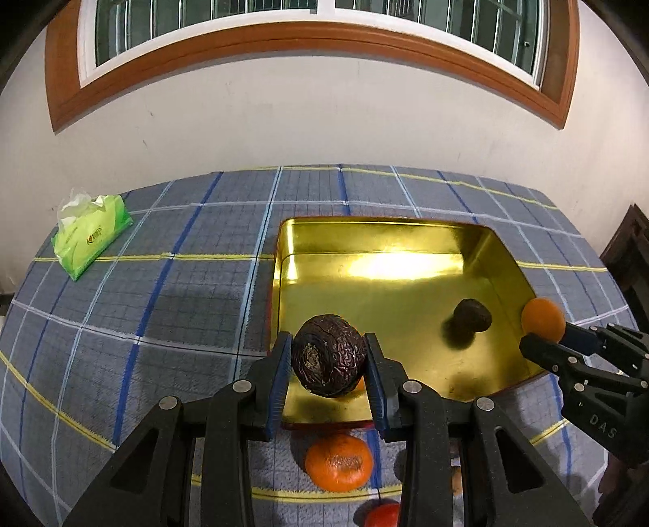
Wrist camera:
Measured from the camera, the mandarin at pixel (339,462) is eleven centimetres away.
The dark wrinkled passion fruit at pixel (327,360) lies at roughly ten centimetres from the camera.
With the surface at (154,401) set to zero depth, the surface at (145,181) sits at thirty-four centimetres.
